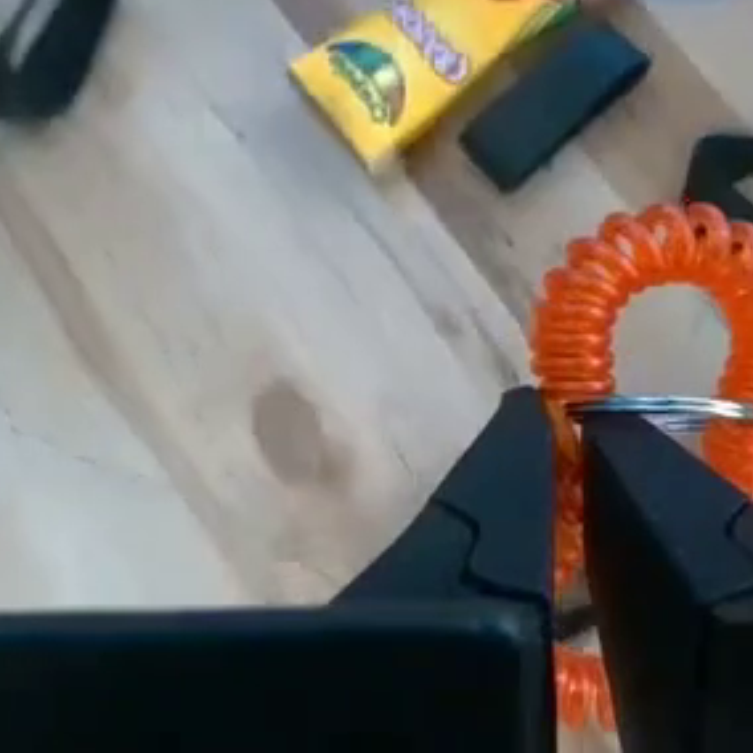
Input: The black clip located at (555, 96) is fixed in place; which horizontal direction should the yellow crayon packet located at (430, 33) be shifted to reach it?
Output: right
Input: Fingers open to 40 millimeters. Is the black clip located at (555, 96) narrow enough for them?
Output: Yes
